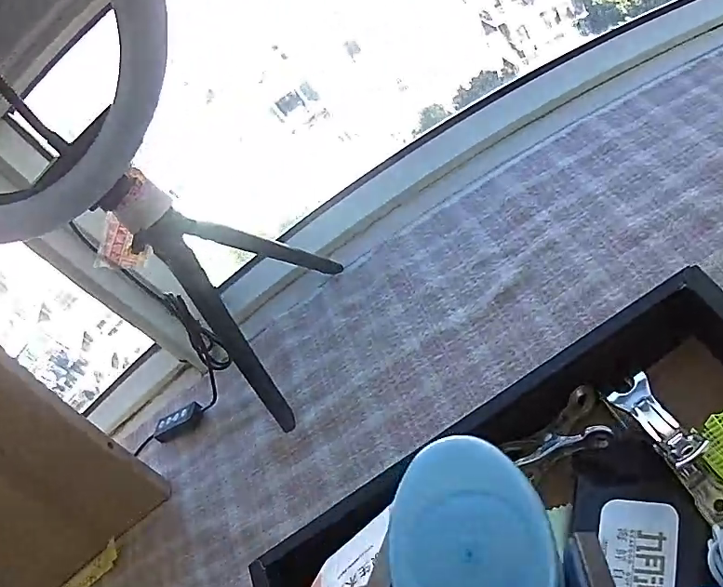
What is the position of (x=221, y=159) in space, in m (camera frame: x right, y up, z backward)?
(-0.131, 0.125, -0.512)

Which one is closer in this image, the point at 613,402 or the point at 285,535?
the point at 613,402

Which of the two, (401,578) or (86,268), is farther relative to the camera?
(86,268)

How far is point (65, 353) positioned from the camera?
571 millimetres

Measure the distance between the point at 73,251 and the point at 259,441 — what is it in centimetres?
22.7

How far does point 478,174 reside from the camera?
49.3 cm

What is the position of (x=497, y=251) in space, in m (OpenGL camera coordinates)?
(0.101, 0.033, -0.426)

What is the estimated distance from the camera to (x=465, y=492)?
8.8 cm

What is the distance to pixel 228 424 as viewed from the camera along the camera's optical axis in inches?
19.15

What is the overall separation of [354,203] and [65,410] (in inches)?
12.45

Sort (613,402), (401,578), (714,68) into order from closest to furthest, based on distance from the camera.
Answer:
(401,578) → (613,402) → (714,68)

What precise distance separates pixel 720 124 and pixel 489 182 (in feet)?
0.661

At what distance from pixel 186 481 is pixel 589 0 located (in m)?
0.578

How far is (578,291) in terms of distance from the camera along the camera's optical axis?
0.363 metres

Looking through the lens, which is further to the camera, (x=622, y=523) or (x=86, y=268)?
(x=86, y=268)

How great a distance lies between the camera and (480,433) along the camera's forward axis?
0.295m

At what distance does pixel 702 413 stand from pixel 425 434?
0.176 m

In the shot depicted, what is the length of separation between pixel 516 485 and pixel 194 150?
18.90 inches

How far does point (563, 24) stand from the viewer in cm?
48.7

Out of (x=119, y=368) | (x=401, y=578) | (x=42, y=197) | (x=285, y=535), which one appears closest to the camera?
(x=401, y=578)

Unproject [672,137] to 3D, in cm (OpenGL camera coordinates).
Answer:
(23.8, 13.6, -40.1)

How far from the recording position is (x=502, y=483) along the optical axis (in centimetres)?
8.7

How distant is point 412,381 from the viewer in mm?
398
